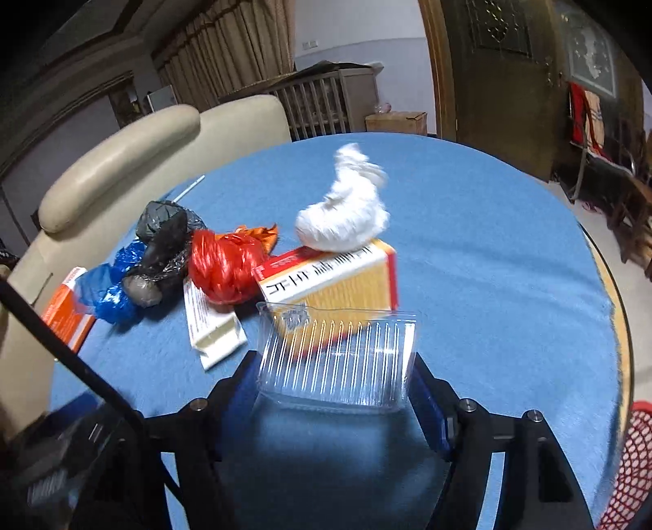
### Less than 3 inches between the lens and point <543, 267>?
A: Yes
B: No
B

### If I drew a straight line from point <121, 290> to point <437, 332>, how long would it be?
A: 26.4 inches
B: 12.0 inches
B

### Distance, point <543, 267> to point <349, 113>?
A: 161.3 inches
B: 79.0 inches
B

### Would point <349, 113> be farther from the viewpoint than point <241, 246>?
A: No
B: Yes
B

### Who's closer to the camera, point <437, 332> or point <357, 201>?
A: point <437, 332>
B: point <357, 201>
B

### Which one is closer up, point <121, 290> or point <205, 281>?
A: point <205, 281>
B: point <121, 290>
A

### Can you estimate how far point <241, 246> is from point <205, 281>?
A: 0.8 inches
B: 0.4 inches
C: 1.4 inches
C

